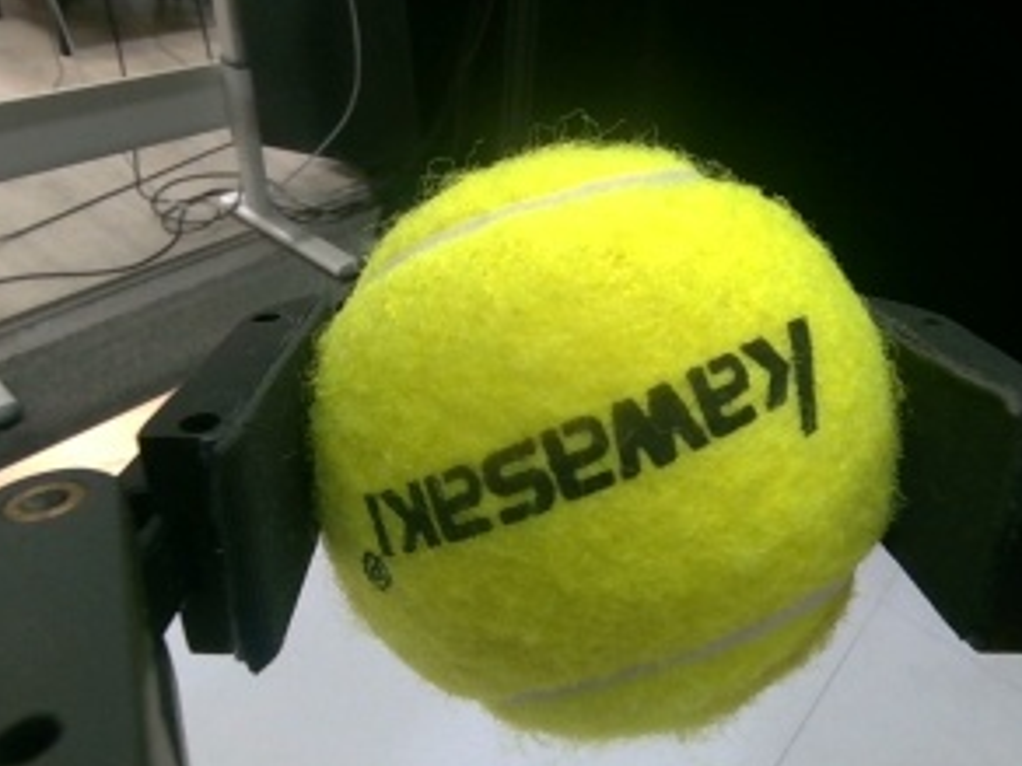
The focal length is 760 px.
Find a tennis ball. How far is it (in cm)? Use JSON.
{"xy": [607, 435], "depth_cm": 5.7}
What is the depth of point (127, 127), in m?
1.645
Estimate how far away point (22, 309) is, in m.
1.630
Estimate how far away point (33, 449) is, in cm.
131.0
